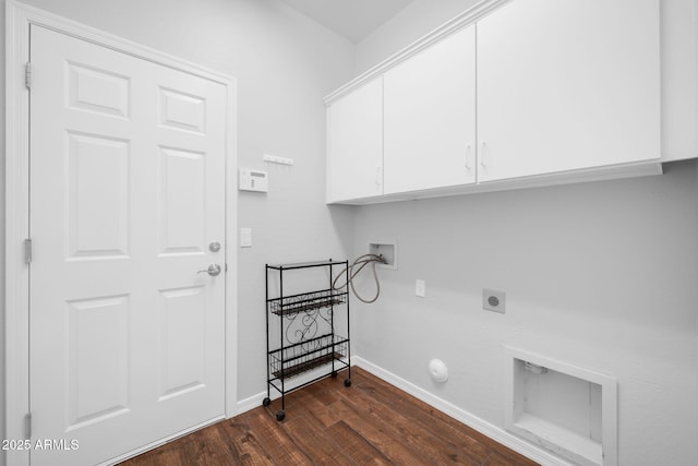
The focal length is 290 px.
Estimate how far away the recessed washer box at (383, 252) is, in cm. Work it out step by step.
Edge pixels: (368, 252), (396, 252)
Real span ≈ 21.6 cm
Span in pixels = 396 − 368 = 28 px
Distance = focal length × real span / span in pixels = 290 × 21.6 / 28 = 223.7 cm
